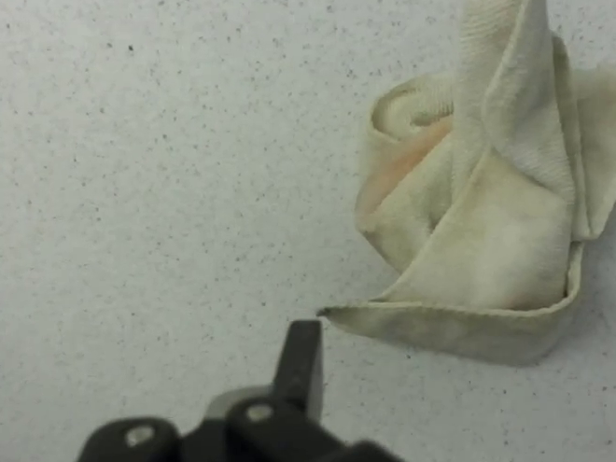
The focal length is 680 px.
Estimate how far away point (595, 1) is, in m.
0.298
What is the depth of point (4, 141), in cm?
38.4
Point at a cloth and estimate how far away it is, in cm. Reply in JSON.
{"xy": [506, 143], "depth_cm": 27.8}
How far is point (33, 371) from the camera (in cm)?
44.2
